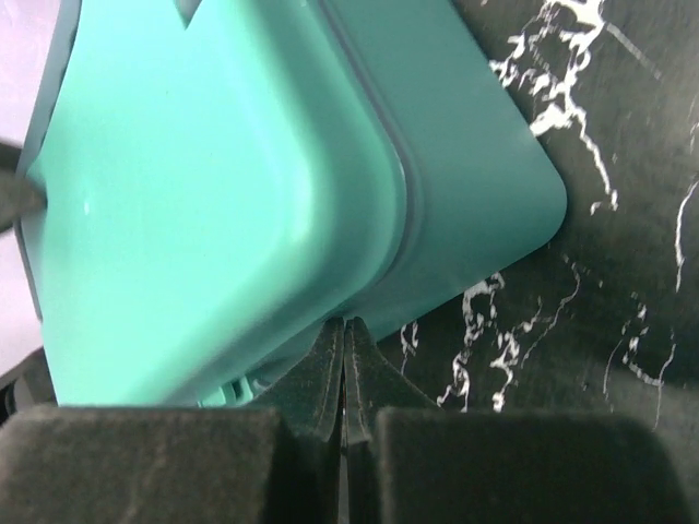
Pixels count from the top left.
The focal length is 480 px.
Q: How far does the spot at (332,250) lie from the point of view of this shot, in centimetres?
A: 9.9
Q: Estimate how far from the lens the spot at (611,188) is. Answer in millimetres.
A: 193
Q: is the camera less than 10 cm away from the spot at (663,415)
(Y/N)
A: N
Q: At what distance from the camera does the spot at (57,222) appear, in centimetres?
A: 19.8
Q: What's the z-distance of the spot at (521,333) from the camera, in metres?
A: 0.224
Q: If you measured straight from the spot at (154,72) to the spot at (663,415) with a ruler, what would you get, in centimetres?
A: 21.8
